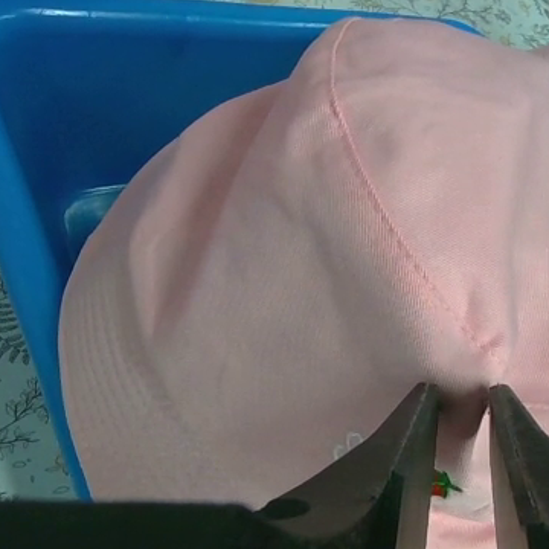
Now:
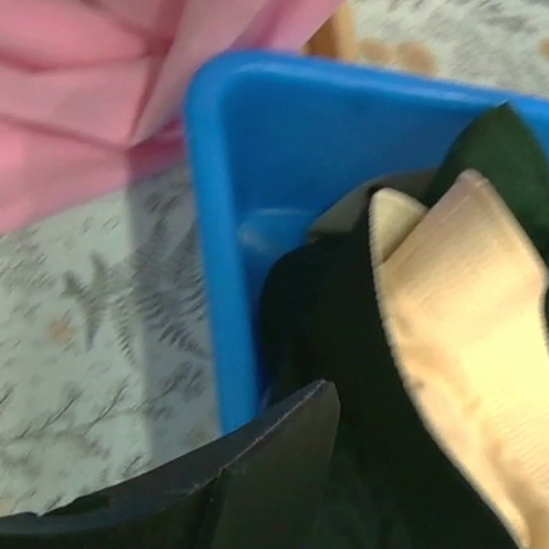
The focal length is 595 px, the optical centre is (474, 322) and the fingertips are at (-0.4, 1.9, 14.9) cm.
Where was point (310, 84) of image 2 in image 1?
[106, 27]
